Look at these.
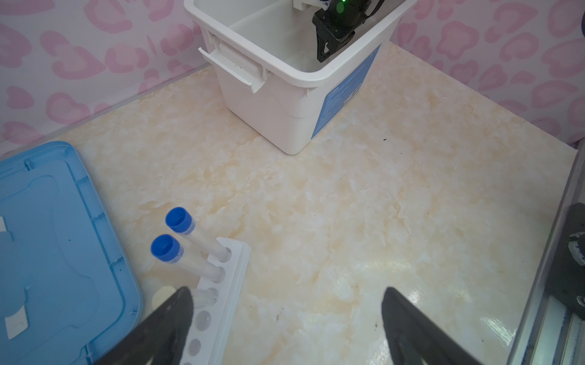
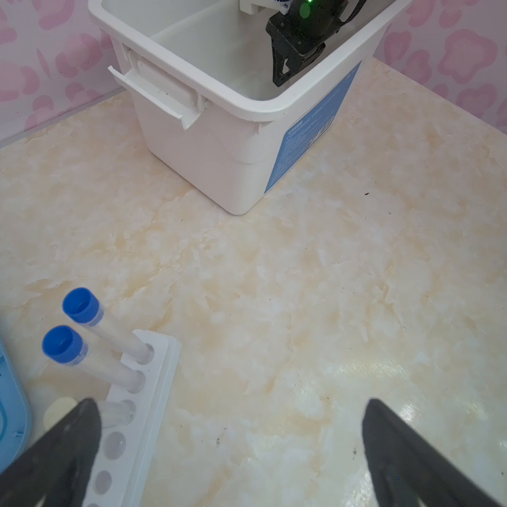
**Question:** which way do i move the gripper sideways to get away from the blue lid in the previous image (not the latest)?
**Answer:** Right.

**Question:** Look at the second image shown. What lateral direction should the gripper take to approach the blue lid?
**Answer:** Left.

